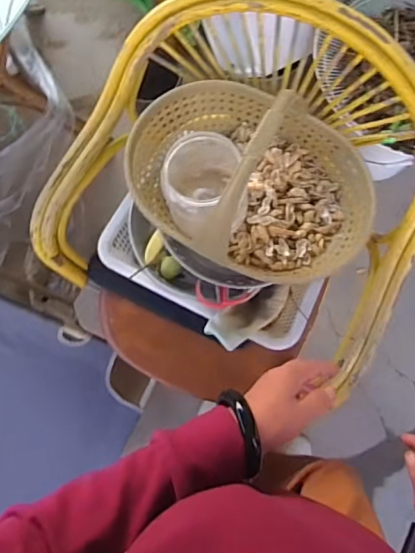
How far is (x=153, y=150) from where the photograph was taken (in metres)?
0.840

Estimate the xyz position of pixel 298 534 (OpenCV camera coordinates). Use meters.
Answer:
(0.064, 0.167, 0.358)

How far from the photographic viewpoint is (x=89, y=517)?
1.329ft

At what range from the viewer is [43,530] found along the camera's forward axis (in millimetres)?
394

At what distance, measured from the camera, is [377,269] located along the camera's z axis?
82.8cm

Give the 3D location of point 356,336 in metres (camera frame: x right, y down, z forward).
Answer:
(0.251, 0.091, 0.804)

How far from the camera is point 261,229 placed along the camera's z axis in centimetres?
81.6

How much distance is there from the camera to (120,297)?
101.8 centimetres

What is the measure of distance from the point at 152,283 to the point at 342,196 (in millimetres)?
373

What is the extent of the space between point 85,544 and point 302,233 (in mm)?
563

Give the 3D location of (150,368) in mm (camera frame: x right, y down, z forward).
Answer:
(-105, 167, 1010)

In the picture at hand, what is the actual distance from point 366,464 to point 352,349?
594 millimetres

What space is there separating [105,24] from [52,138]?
1.847ft

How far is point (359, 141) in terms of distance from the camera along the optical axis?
2.608 ft

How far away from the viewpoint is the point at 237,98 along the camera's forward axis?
0.814 metres

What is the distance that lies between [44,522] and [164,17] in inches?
28.76

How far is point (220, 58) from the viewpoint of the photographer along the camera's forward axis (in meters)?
1.244
